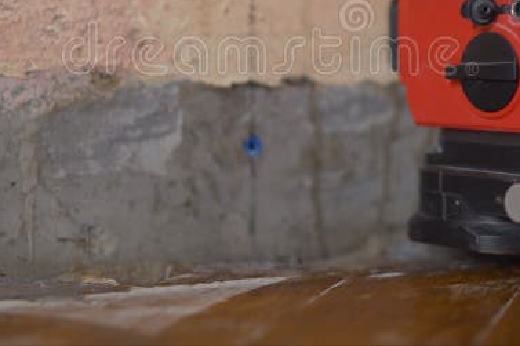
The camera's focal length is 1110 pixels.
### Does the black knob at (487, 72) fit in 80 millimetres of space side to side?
Yes

